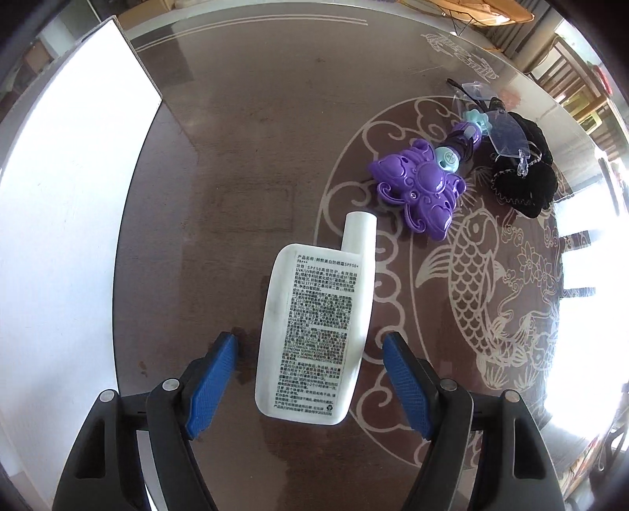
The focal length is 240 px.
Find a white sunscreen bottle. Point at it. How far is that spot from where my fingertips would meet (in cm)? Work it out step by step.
Where the fingertips would meet: pixel (307, 335), depth ~ 13.1 cm
White sunscreen bottle: pixel (317, 311), depth ~ 10.9 cm
Forward = object depth - fingertip depth = 10.9 - 13.1 = -2.2 cm
Right of the fingertips ~ 0.5 cm
Down from the fingertips ~ -1.7 cm
Straight-line distance = sqrt(forward**2 + right**2 + down**2) = sqrt((-2.2)**2 + 0.5**2 + (-1.7)**2) = 2.8 cm
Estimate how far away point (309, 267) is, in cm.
11.0
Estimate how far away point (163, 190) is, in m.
0.131
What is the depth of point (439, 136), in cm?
14.0
